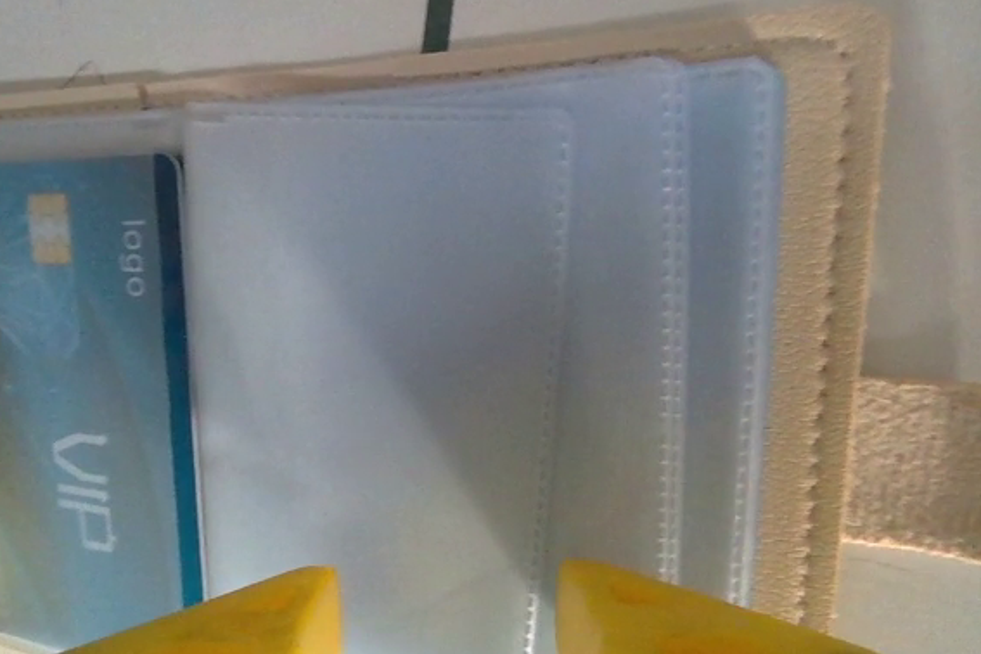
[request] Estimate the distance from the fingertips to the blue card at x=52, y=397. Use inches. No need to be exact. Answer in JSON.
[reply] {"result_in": 3}
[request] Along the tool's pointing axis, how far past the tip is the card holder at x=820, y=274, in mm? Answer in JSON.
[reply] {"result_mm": 11}
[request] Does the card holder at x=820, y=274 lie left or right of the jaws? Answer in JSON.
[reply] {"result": "right"}
